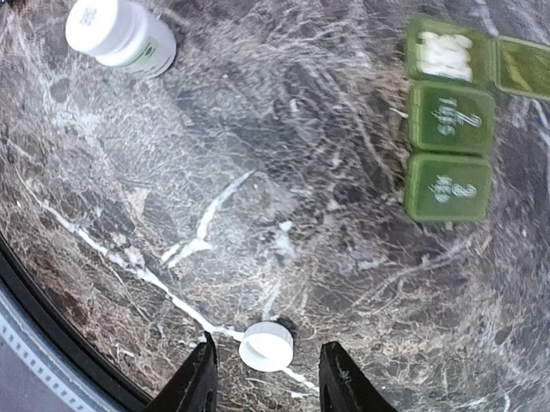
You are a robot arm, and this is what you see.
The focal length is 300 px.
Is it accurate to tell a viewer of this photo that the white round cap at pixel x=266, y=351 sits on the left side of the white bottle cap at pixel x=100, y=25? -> no
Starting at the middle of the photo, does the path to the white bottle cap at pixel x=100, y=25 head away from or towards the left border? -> towards
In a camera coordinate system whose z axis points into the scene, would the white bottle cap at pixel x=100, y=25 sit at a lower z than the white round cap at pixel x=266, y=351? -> yes
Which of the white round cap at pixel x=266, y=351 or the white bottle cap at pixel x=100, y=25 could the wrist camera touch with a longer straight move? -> the white round cap
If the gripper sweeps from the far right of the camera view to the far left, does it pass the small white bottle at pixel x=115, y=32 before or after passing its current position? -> after
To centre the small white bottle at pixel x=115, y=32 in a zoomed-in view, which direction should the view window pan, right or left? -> left
